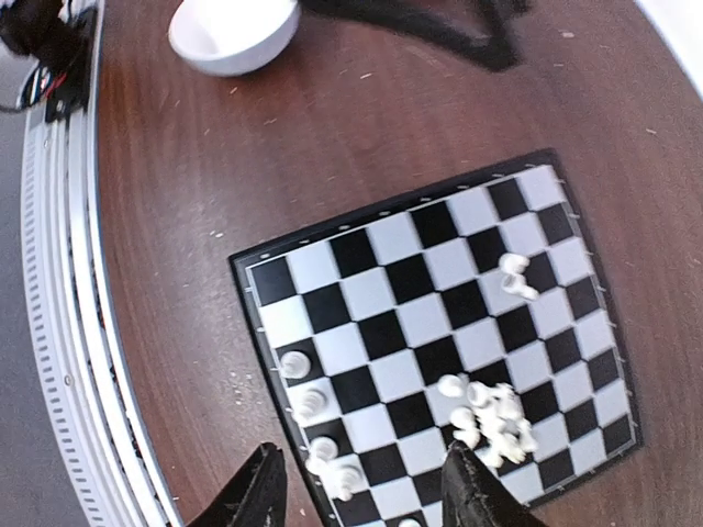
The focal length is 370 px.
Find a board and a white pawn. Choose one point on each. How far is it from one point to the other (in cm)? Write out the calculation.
Board: pixel (387, 293), depth ~ 26.7 cm
White pawn: pixel (297, 365), depth ~ 25.9 cm
Difference in the image plane ~ 8.2 cm
Depth difference = 26.7 - 25.9 = 0.8 cm
Distance = sqrt(difference in the image plane**2 + depth difference**2) = sqrt(8.2**2 + 0.8**2) = 8.2 cm
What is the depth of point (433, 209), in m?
0.275
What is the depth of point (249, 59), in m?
0.274
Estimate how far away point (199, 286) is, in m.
0.292
